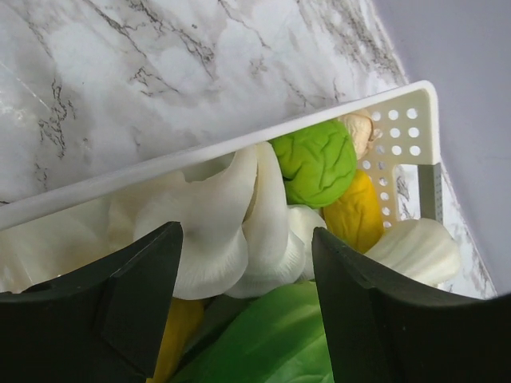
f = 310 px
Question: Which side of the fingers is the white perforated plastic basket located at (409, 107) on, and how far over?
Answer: Right: 0.123 metres.

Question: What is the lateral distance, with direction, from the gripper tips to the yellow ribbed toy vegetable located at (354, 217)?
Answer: Right: 0.087 metres.

